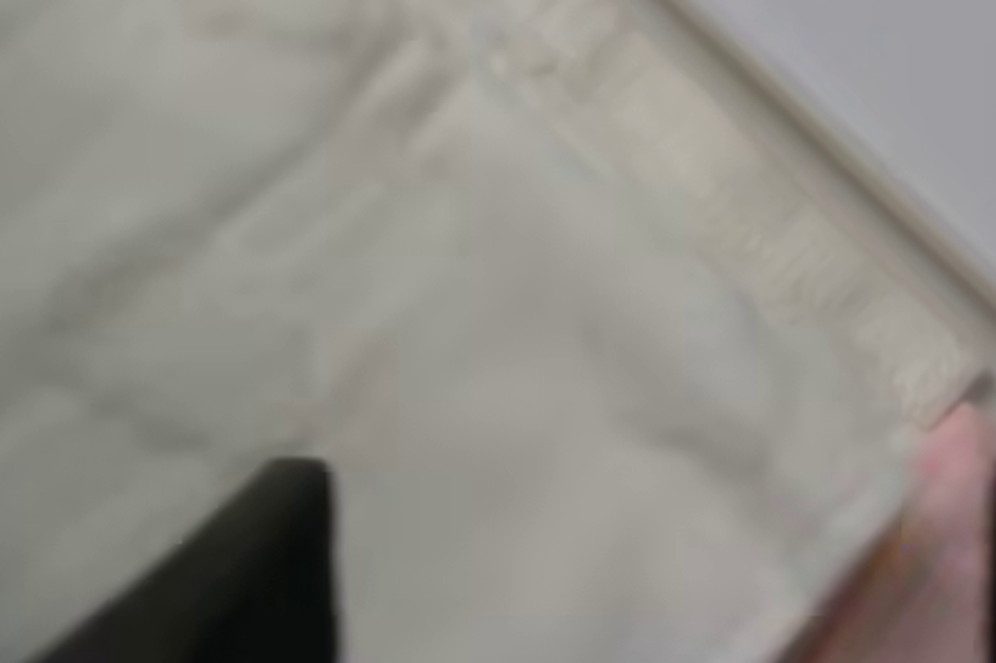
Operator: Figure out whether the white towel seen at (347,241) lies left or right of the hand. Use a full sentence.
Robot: To grasp the white towel seen at (347,241), the jaws have to slide left.
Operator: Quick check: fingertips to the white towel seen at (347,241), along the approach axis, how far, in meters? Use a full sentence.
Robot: Moving straight along its axis, the tool tip reaches the level of the white towel seen at (347,241) after 0.079 meters.
